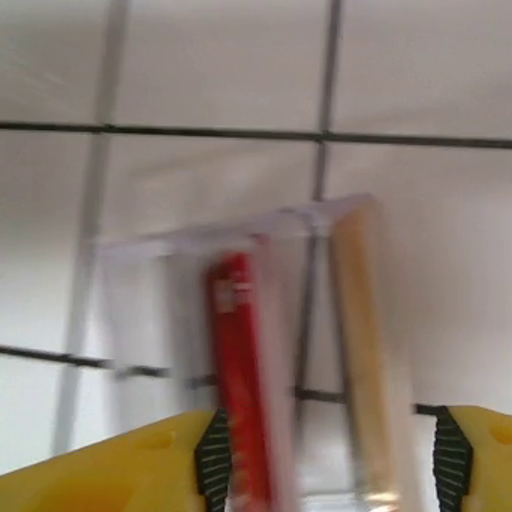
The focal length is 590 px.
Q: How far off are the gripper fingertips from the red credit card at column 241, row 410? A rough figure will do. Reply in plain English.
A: About 10 cm straight-line.
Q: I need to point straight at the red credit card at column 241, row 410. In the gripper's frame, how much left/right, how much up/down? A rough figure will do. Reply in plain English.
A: The gripper should go 3 cm left and 6 cm down.
